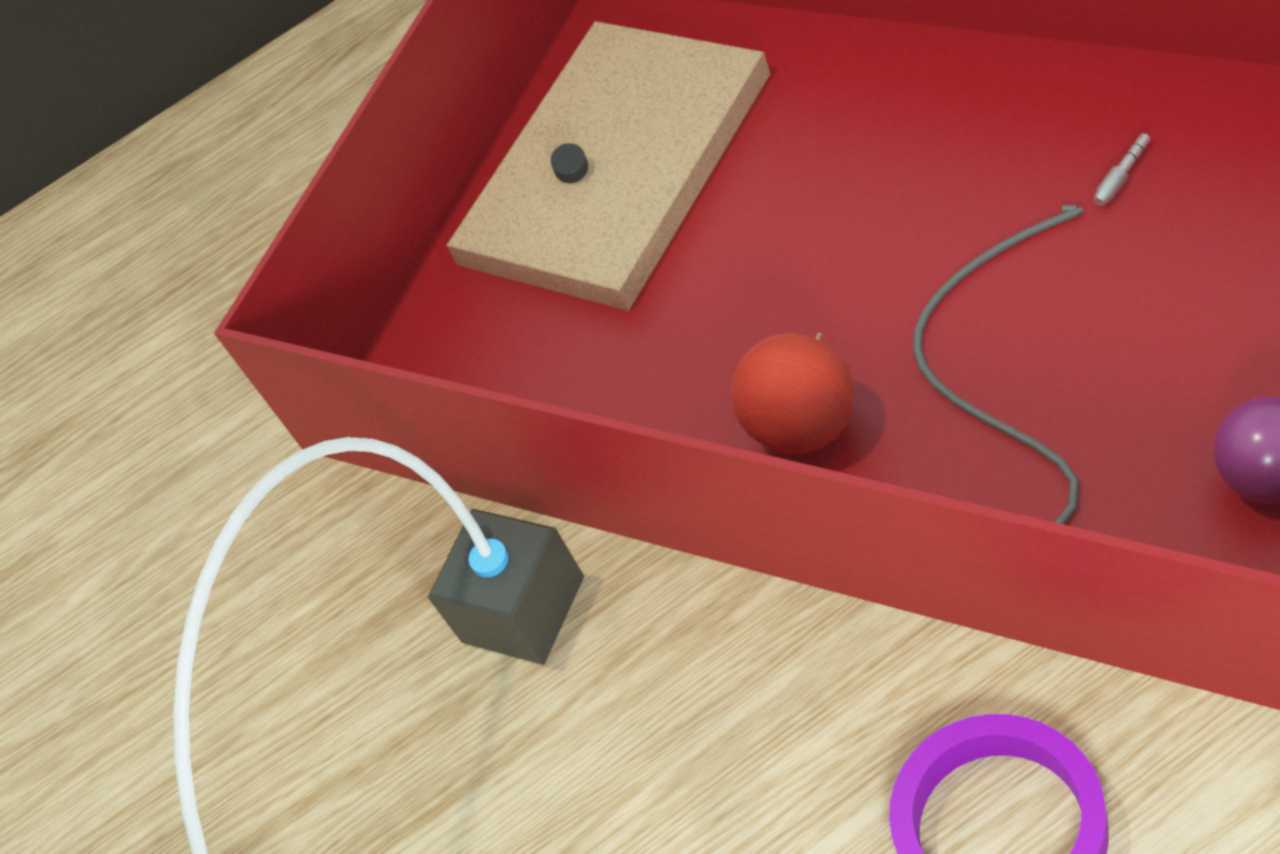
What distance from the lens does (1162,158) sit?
1034 mm

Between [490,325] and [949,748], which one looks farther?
[490,325]

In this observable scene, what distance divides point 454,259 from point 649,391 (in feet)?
0.569

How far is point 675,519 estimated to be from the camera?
3.099ft

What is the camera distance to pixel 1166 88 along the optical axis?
1.062 m

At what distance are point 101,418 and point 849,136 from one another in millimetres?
503

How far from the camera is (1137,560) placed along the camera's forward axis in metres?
0.778

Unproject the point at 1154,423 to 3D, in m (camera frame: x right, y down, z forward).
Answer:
(0.267, -0.002, 0.939)

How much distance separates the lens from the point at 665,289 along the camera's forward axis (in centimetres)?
108.0

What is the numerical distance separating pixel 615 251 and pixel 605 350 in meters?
0.061

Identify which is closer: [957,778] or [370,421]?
[957,778]

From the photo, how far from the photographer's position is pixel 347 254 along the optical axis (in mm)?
1079

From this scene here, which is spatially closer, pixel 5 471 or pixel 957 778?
pixel 957 778

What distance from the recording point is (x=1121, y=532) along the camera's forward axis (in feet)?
2.985

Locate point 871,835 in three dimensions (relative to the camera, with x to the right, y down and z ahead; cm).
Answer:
(11.0, 19.4, 86.0)

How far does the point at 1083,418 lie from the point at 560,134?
38.8 cm

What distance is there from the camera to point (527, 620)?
0.931 metres
